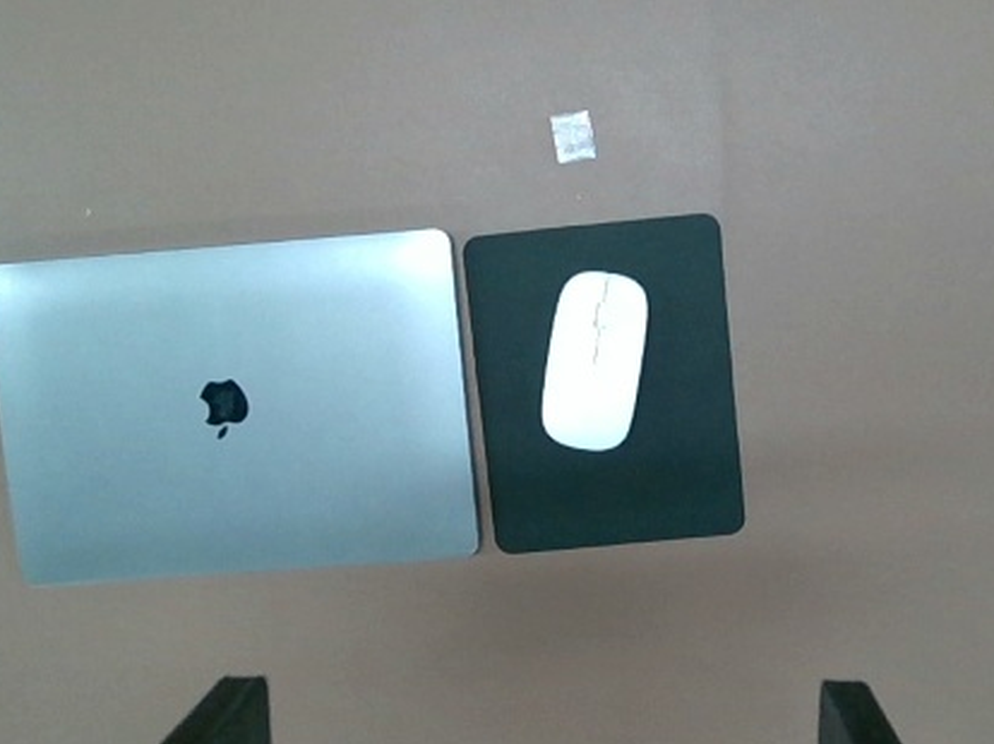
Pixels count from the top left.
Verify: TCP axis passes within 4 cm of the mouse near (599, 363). Yes
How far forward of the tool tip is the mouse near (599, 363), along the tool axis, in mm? 426 mm
